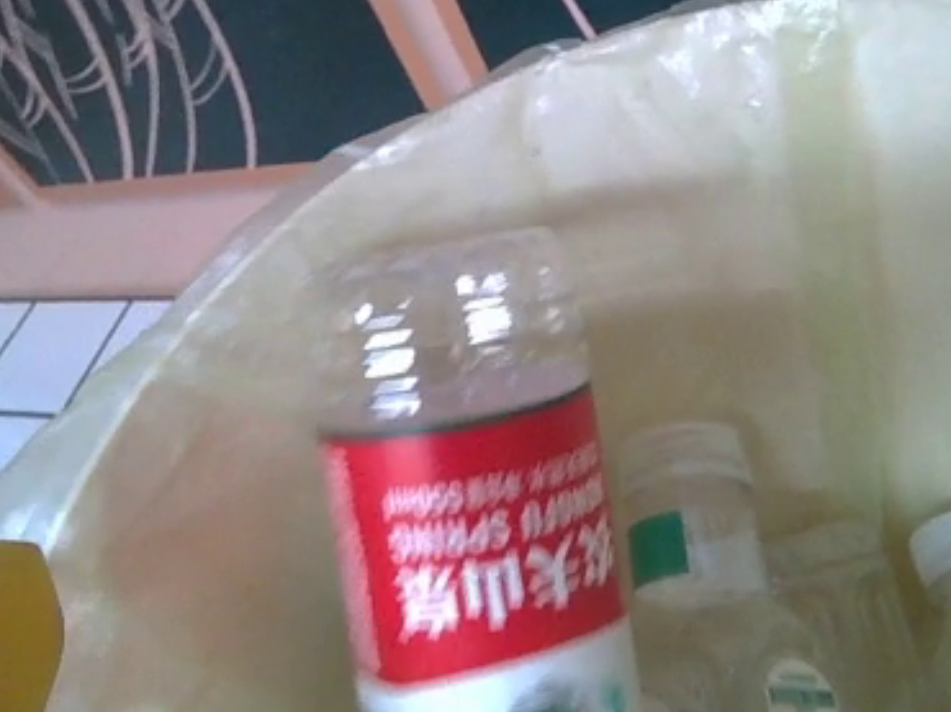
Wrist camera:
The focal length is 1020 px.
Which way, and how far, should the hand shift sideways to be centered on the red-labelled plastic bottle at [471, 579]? 1.4 cm left
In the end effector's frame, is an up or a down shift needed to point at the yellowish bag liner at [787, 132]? down
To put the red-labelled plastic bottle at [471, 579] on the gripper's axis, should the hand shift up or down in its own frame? down
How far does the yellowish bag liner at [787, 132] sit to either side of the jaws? 6.1 cm right
